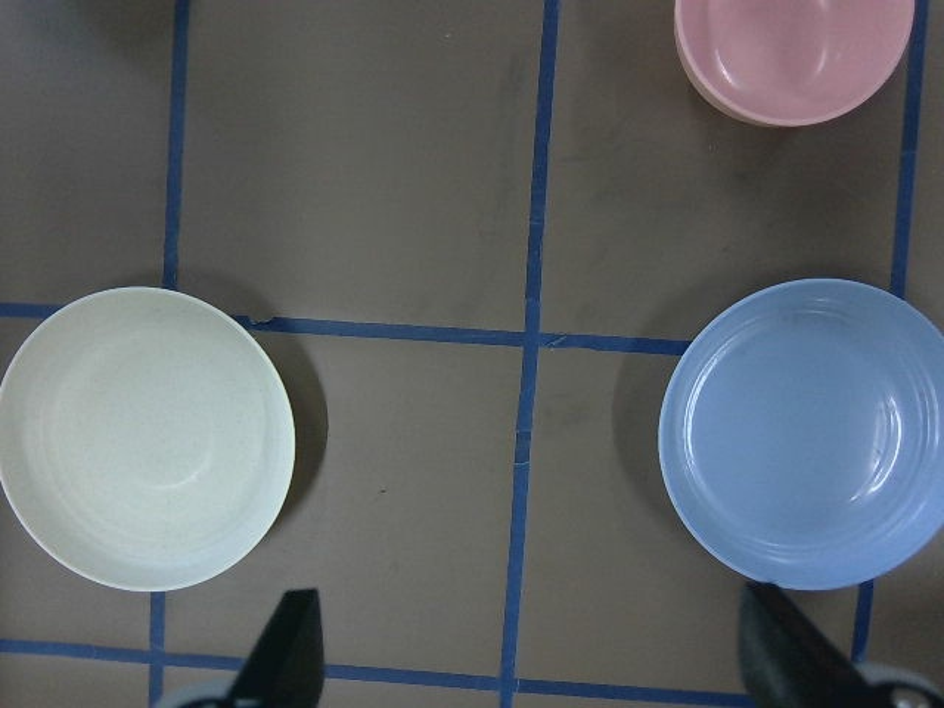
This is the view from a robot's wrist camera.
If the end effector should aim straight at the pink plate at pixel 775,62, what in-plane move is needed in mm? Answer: right by 180 millimeters; up by 213 millimeters
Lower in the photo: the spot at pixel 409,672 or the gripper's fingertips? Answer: the spot at pixel 409,672
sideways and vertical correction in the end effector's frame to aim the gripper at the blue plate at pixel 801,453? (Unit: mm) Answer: right by 205 millimeters; down by 41 millimeters
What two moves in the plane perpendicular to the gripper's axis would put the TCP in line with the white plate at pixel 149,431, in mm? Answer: left by 235 millimeters; down by 29 millimeters
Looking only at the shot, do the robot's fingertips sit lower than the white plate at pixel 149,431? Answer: yes
